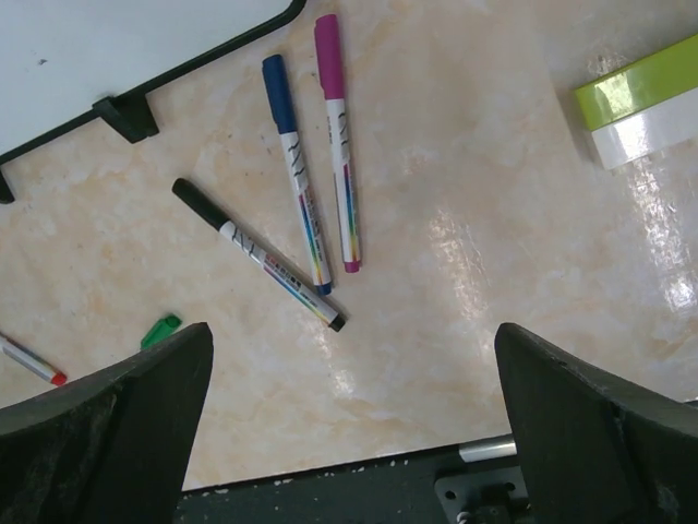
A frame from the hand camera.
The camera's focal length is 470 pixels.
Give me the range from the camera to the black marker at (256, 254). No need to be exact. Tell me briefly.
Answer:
30 cm.
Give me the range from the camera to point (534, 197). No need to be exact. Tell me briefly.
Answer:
25 cm.
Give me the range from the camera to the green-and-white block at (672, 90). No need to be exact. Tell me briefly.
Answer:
19 cm.
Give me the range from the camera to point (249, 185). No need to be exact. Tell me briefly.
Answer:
30 cm.
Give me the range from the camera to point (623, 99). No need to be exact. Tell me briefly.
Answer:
20 cm.
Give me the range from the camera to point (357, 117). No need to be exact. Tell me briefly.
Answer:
27 cm.
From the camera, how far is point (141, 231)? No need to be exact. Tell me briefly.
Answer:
Around 34 cm.
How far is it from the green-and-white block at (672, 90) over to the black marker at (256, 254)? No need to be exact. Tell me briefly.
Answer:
Somewhere around 23 cm.
